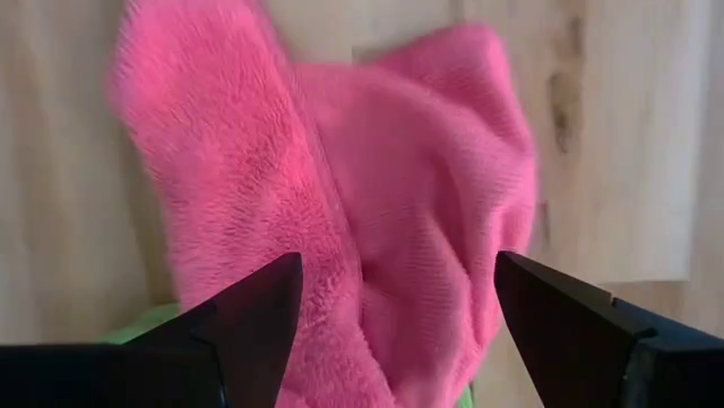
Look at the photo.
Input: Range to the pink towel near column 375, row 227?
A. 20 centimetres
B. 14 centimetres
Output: B
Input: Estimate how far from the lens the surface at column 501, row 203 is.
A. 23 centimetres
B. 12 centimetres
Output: B
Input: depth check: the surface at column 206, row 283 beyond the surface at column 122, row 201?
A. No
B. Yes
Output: A
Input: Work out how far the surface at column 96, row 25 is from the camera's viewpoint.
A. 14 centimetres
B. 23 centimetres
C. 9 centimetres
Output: A
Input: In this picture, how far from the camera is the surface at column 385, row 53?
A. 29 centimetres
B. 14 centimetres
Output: B
